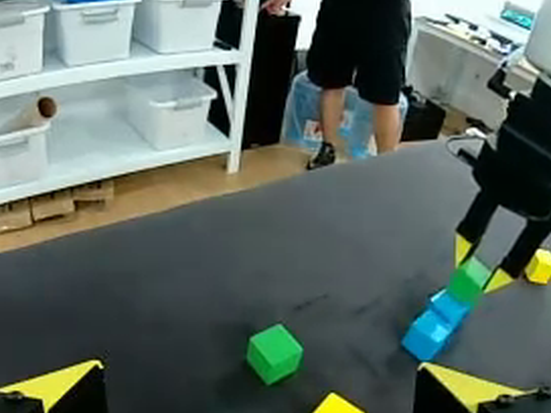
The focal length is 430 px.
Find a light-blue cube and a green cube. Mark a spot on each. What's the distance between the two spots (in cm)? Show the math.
Light-blue cube: at (430, 331), depth ≈ 33.5 cm
Green cube: at (272, 351), depth ≈ 30.4 cm
Difference across the image ≈ 13.7 cm
Depth difference = 33.5 - 30.4 = 3.1 cm
Total distance = √(difference across the image² + depth difference²) = √(13.7² + 3.1²) = 14.0 cm
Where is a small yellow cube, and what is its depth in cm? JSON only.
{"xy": [543, 266], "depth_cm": 43.3}
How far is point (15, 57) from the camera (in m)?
1.124
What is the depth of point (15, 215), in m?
1.394
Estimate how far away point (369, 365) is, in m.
0.336
